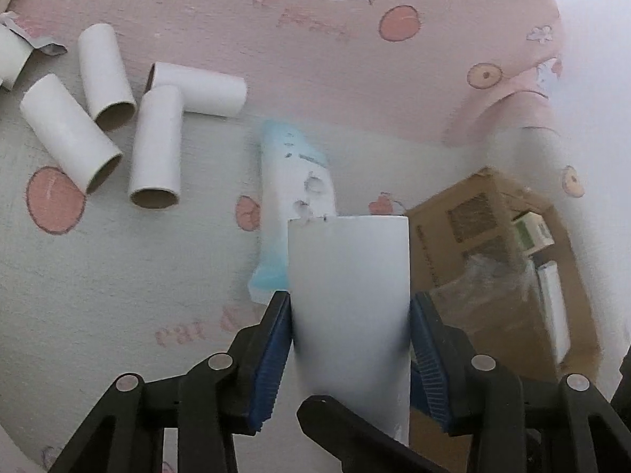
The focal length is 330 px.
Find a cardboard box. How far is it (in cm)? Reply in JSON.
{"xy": [468, 218], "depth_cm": 23.2}
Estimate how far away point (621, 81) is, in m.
0.483
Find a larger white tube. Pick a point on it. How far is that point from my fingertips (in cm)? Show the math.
Where the fingertips would meet: at (357, 301), depth: about 13.1 cm
Larger white tube: at (350, 266), depth: about 9.7 cm
Forward = object depth - fingertip depth = 9.7 - 13.1 = -3.4 cm
Right of the fingertips: about -0.2 cm
Down from the fingertips: about -2.0 cm
Straight-line distance = sqrt(forward^2 + right^2 + down^2) = sqrt((-3.4)^2 + (-0.2)^2 + (-2.0)^2) = 3.9 cm
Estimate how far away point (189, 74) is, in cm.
25.6
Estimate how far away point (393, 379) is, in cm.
10.5
